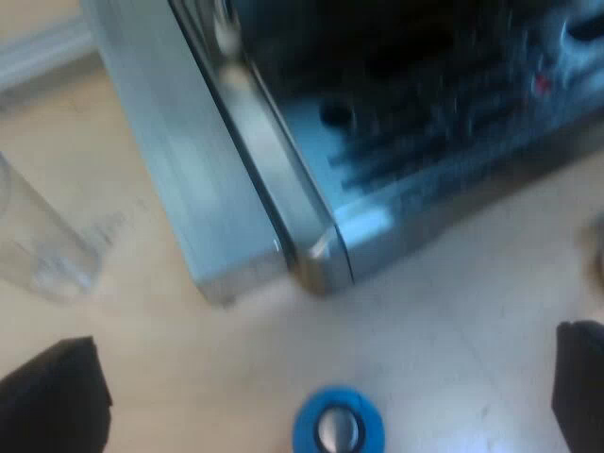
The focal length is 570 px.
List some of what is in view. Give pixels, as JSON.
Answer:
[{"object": "measuring glass", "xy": [42, 245]}]

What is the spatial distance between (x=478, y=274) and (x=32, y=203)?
0.248 metres

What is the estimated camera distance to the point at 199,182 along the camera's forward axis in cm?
31.7

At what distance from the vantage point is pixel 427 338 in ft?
1.102

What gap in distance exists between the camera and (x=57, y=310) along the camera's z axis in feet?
1.154

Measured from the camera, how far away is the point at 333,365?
0.333 m

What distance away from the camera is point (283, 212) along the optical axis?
30.8 cm

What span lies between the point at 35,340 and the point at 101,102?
0.541 feet

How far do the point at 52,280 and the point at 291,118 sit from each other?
0.528ft

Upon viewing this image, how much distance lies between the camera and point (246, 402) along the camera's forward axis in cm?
32.9

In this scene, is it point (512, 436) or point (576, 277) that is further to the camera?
point (576, 277)

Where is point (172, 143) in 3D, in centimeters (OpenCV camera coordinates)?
(-7.8, -5.5, 32.5)

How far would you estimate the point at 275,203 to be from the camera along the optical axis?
1.019 feet

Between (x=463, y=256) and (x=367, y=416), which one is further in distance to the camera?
(x=463, y=256)

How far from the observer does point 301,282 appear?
13.70 inches

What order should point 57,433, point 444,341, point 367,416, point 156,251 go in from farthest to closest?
point 156,251, point 444,341, point 367,416, point 57,433

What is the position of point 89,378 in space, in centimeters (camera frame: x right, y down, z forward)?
(-4.4, 2.7, 11.5)

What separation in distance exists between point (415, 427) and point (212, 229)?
0.157 metres
